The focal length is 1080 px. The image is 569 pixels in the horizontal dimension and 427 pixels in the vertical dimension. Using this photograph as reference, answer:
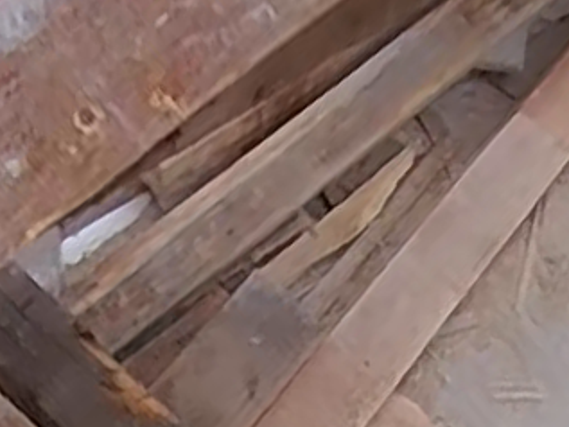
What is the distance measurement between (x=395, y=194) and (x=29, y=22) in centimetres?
62.1

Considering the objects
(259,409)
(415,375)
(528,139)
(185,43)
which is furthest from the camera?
(528,139)

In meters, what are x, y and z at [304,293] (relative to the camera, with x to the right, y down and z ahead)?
(0.015, 0.060, 0.823)

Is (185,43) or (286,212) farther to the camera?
(286,212)

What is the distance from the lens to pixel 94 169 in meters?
0.290

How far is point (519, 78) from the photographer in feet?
3.183

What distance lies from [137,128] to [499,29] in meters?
0.696

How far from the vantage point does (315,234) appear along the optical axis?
0.842 m

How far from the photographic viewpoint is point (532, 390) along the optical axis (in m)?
0.779

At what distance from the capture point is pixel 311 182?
0.832 meters

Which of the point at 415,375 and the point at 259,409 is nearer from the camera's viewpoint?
the point at 259,409

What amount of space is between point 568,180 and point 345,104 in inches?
7.89

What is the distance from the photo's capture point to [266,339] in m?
0.699

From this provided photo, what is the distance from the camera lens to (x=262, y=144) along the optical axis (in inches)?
33.03

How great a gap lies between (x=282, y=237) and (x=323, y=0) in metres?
0.565

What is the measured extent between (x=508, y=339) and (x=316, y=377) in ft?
0.530

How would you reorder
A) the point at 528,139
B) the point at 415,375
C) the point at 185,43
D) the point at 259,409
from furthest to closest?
the point at 528,139 > the point at 415,375 > the point at 259,409 > the point at 185,43

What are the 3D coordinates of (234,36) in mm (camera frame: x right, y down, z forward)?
(-13, -45, 274)

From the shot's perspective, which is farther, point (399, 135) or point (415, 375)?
point (399, 135)

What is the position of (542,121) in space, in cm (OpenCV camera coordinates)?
(21.1, -7.5, 87.7)

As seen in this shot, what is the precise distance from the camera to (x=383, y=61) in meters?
0.883

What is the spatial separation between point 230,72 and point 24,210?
69 mm

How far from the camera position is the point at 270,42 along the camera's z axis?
0.273 m
